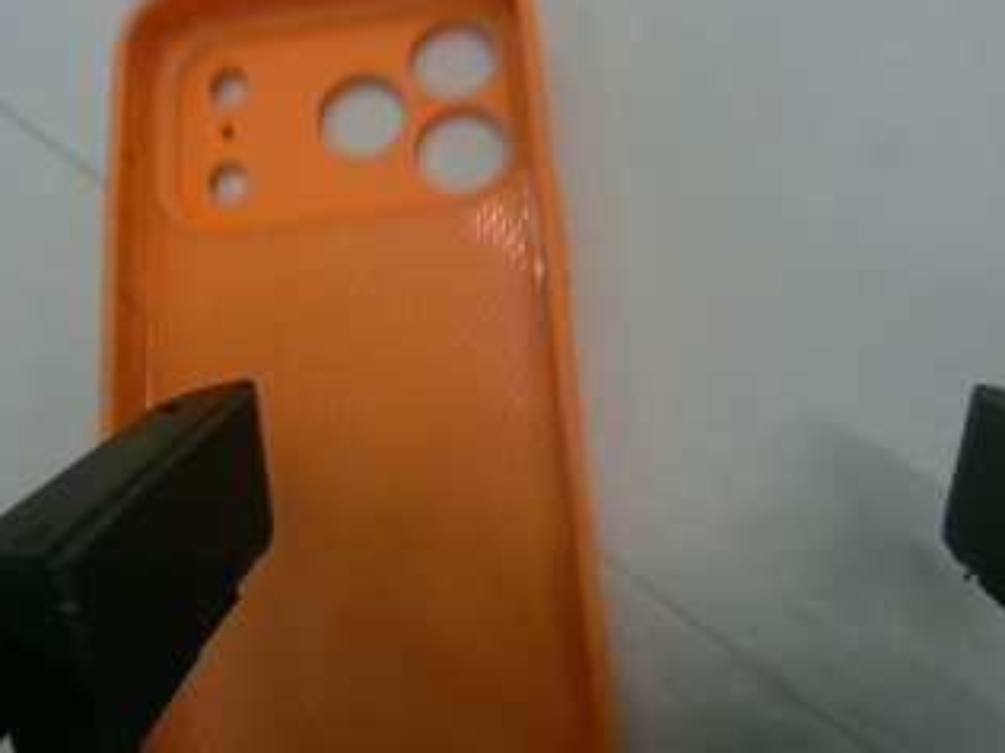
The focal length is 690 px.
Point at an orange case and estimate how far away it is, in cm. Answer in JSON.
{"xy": [364, 287], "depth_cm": 12.4}
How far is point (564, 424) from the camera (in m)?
0.113
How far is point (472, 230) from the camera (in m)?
0.125
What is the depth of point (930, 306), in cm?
11.6
